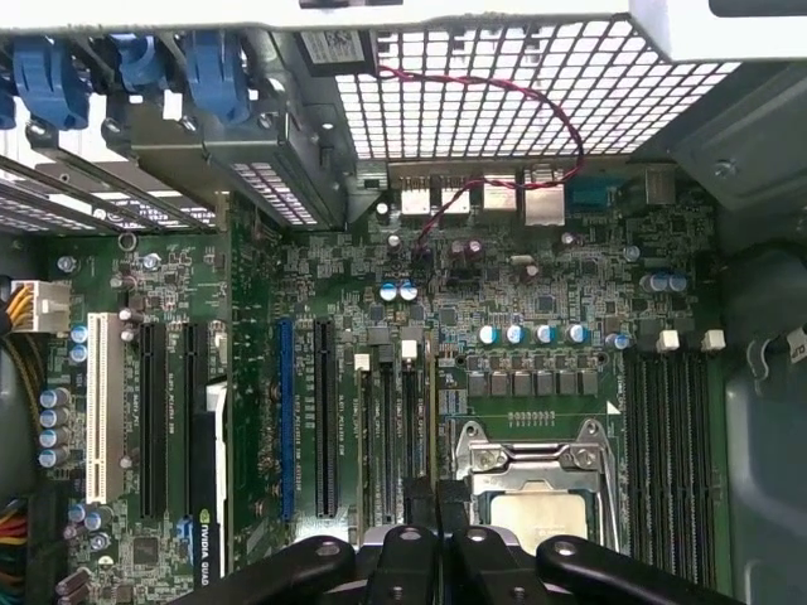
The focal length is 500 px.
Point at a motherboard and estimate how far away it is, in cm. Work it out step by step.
Pixel: (304, 374)
Opposite edges: (64, 401), (721, 387)
Size in pixels = √((721 - 64)² + (401 - 387)²) = 657 px
Real size ≈ 31.0 cm
Depth = focal length · real size / size in pixels = 500 · 31.0 / 657 = 23.6 cm
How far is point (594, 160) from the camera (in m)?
0.21
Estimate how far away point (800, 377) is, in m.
0.19
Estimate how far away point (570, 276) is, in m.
0.24
